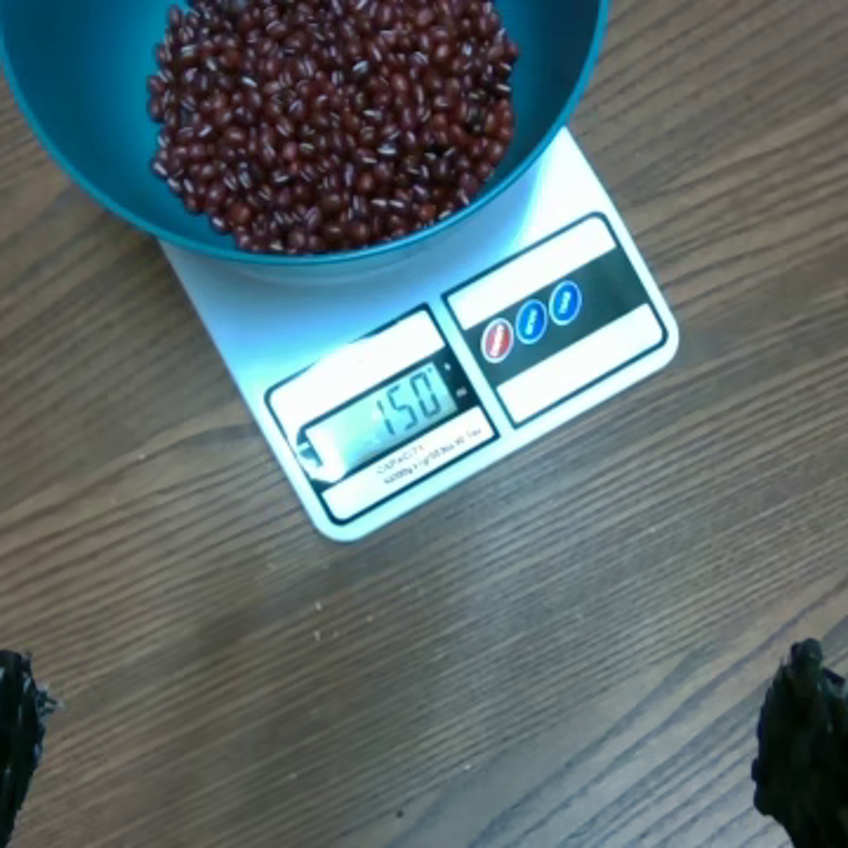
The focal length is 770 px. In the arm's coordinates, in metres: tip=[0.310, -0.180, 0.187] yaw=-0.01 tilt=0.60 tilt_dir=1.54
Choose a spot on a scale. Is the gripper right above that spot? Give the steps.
Scale: pixel (585, 300)
Going straight down, the gripper lands at: (402, 588)
Offset right in the picture ~ 0.066 m
Offset up in the picture ~ 0.106 m
Picture right, in the arm's axes = (cos(yaw), sin(yaw)) = (cos(-0.01), sin(-0.01)) = (1.000, -0.010)
Picture up, in the arm's axes = (-sin(yaw), cos(yaw)) = (0.010, 1.000)
Move = offset right * picture right + offset up * picture up = 0.066 * (1.000, -0.010) + 0.106 * (0.010, 1.000) = (0.067, 0.105) m
New position = tip + move = (0.310, -0.180) + (0.067, 0.105) = (0.377, -0.075) m
Length of the move = sqrt(0.067**2 + 0.105**2) = 0.125 m
Lined up (within 0.02 m)? 0.125 >= 0.02, so no
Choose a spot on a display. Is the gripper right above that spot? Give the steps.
Display: pixel (399, 406)
Going straight down, the gripper lands at: (402, 588)
Offset right in the picture ~ -0.002 m
Offset up in the picture ~ 0.066 m
Picture right, in the arm's axes = (cos(yaw), sin(yaw)) = (cos(-0.01), sin(-0.01)) = (1.000, -0.010)
Picture up, in the arm's axes = (-sin(yaw), cos(yaw)) = (0.010, 1.000)
Move = offset right * picture right + offset up * picture up = -0.002 * (1.000, -0.010) + 0.066 * (0.010, 1.000) = (-0.001, 0.066) m
New position = tip + move = (0.310, -0.180) + (-0.001, 0.066) = (0.309, -0.114) m
Length of the move = sqrt((-0.001)**2 + 0.066**2) = 0.066 m
Lined up (within 0.02 m)? 0.066 >= 0.02, so no
